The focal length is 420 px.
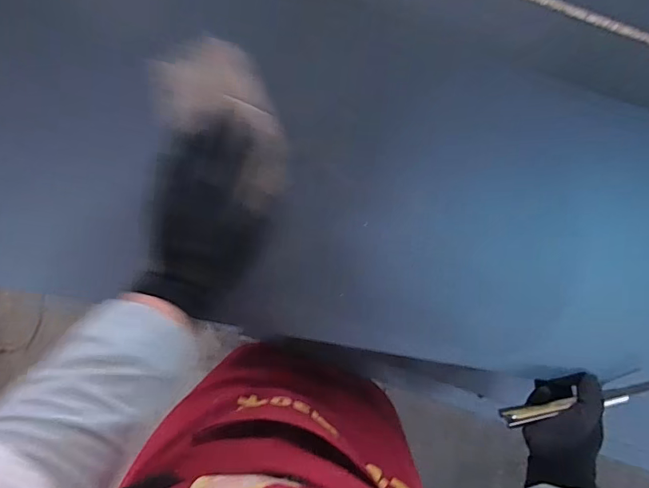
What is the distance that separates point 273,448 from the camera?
0.429 meters

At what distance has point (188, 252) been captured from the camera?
0.379 metres

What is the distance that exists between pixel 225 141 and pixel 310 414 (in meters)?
0.352

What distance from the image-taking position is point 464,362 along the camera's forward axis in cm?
55.1

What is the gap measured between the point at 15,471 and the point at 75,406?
0.047 m

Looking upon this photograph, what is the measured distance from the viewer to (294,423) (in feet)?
1.582

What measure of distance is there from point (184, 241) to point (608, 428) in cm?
181.9

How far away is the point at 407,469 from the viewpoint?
1.843ft

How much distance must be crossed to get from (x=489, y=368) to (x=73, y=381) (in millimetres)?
453

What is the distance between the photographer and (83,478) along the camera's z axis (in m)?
0.273

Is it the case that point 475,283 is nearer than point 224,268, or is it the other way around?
point 224,268

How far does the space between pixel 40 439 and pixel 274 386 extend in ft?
1.109

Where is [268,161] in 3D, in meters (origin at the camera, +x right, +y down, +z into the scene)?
(-0.052, -0.077, 0.396)

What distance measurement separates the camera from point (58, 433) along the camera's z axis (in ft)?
0.896

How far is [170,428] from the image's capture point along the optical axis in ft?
1.605

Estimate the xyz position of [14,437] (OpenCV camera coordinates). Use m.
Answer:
(-0.190, 0.119, 0.258)

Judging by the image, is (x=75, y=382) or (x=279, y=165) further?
(x=279, y=165)

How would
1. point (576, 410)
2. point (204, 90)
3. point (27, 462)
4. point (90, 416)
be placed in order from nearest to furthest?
point (27, 462) < point (90, 416) < point (204, 90) < point (576, 410)

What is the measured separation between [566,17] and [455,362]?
19.93 inches

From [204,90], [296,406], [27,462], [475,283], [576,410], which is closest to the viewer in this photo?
[27,462]

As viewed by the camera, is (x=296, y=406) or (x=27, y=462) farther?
(x=296, y=406)

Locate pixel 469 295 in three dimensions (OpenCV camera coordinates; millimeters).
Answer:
(206, 73, 588)

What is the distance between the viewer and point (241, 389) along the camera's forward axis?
1.831 ft
